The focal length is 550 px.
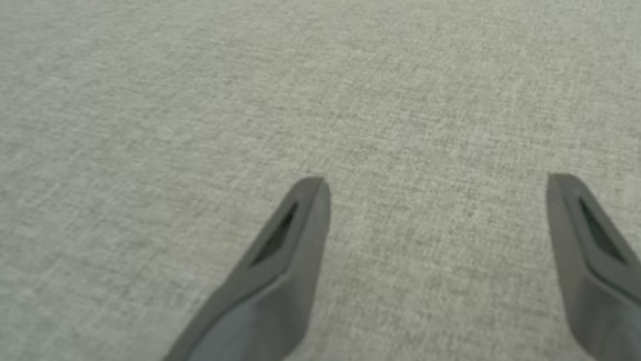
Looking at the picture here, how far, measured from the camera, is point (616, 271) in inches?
3.08

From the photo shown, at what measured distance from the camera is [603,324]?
0.248 ft

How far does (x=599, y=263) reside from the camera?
8.0cm

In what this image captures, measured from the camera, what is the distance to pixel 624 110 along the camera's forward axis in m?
0.160

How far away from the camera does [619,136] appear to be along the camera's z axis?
0.496 ft
